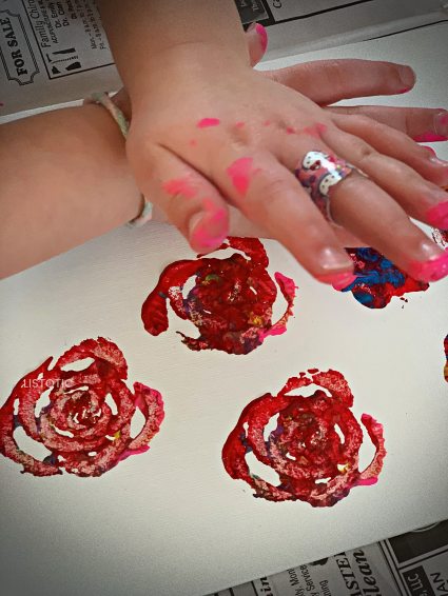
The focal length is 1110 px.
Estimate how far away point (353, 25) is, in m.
0.427
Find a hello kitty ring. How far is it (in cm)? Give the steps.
Location: (322, 177)
Edge pixels: (322, 152), (325, 217)
Apparent size = √((325 - 322)² + (217 - 152)²) = 65 px
True size ≈ 1.7 cm
Distance from the camera = focal length · true size / apparent size = 1110 · 1.7 / 65 = 29.0 cm
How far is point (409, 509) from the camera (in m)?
0.352
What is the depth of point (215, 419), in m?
0.352
